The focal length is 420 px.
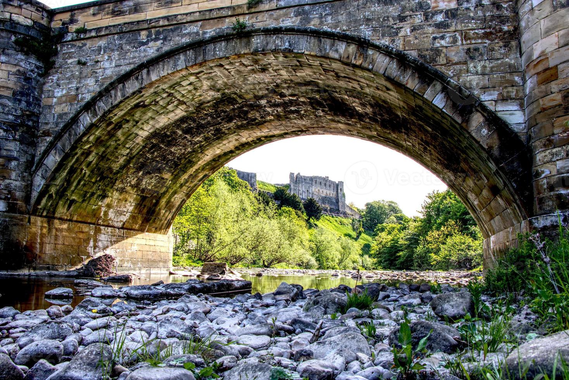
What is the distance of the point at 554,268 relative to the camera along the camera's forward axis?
3664 mm

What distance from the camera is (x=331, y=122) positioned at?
1152 cm

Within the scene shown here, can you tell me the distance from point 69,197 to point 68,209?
0.39 metres

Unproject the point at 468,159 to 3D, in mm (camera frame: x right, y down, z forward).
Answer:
(3277, -543, 7430)

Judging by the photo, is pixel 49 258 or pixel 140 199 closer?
pixel 49 258

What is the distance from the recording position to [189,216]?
73.7ft

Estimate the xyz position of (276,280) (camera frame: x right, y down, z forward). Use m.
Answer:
(-0.29, 3.32, 15.31)

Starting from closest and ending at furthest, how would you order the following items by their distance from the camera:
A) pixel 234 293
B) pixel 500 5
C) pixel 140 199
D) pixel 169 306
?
pixel 169 306, pixel 500 5, pixel 234 293, pixel 140 199

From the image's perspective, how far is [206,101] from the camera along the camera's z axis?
1005cm

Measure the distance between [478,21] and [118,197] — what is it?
33.4 ft

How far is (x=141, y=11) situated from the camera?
9.27m

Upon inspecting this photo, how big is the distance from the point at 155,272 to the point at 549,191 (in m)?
12.1

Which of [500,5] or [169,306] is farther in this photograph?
[500,5]

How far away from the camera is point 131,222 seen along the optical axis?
13.3 metres

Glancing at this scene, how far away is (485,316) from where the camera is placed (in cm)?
380

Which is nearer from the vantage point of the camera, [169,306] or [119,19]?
[169,306]

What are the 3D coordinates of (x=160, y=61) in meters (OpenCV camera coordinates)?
(-2.57, -2.67, 8.64)

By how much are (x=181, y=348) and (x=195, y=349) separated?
7.4 inches

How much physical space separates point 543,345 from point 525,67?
5451mm

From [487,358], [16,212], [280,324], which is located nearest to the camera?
[487,358]

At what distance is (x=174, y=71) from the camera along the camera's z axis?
850 cm

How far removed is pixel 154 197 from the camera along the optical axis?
13602mm

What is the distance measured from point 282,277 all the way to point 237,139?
8244 millimetres
